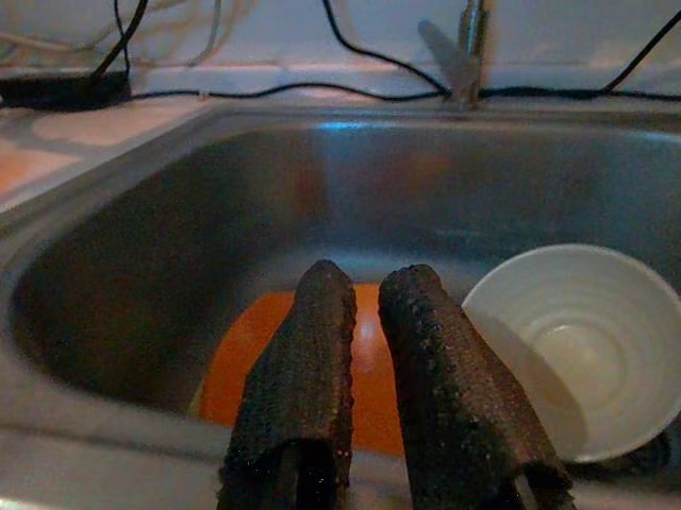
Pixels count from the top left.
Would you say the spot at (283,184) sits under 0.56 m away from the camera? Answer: Yep
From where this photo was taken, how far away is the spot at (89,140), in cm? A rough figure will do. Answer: Depth: 38 cm.
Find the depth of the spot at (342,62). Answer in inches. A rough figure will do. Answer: It's roughly 19 in from the lens.
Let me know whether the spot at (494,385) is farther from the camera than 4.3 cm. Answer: Yep
